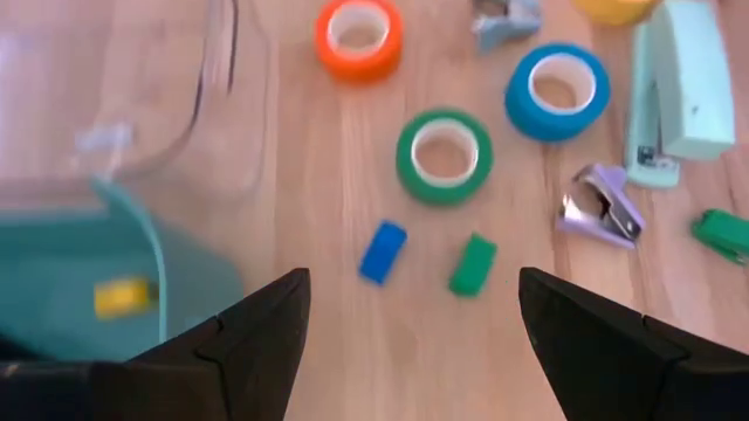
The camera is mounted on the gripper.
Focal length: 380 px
After a vertical cut through the gripper's center, which piece, right or left, should I keep to get rid of the mint-green stapler? left
Should a hand pushing the purple staple remover toward the gripper rest on its left side, camera's view? no
Is it false that the purple staple remover sits right of the photo's centre? no
With pixel x increasing to the right, is the blue tape @ [556, 90]'s x-coordinate minus the image centre's x negative or positive? positive
Starting above the orange-red tape @ [359, 36], does the gripper need to move left in the image to reach the mint-green stapler? no
If the photo were flipped upside down, which of the green tape @ [444, 157] or the blue tape @ [556, 90] would end up nearer the top edge? the green tape
